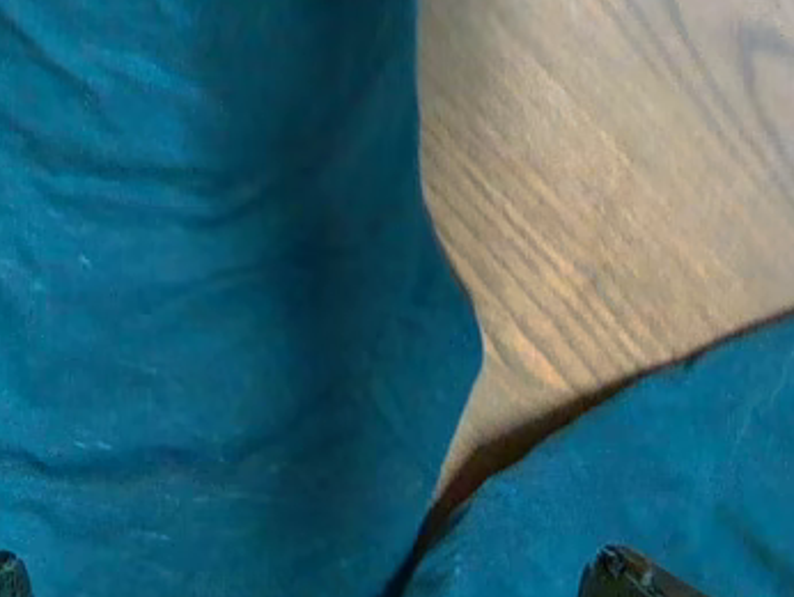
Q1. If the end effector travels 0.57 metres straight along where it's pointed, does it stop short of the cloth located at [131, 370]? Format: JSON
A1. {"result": false}

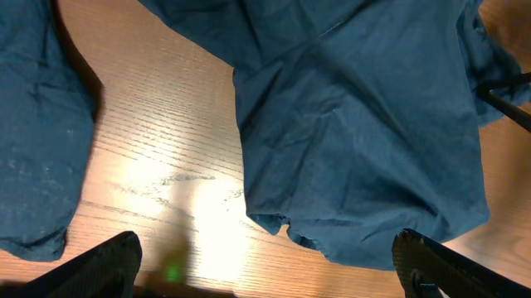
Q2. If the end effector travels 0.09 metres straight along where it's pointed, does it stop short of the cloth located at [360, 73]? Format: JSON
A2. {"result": true}

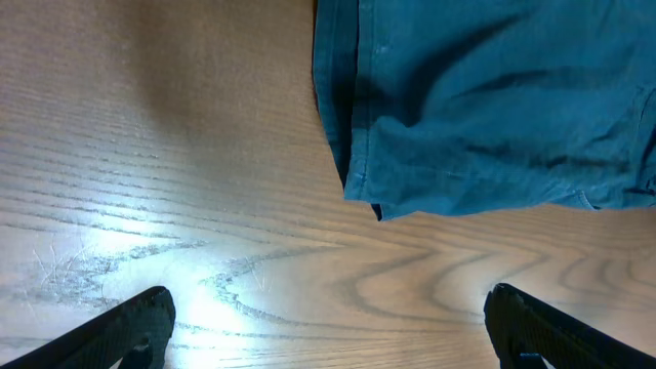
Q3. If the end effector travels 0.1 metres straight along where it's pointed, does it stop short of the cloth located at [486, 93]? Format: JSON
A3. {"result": true}

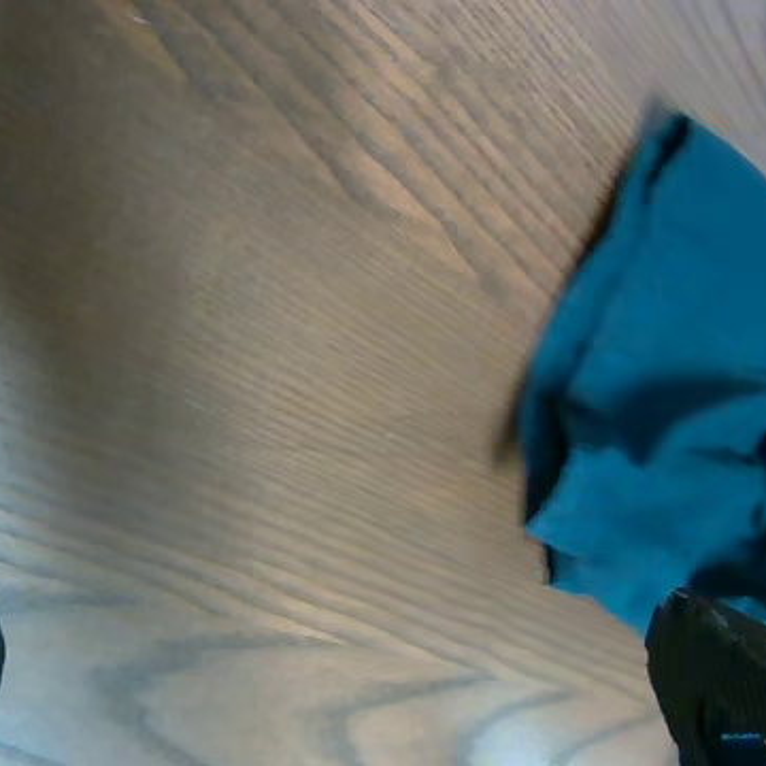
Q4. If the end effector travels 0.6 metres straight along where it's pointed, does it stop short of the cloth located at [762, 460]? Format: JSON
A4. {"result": false}

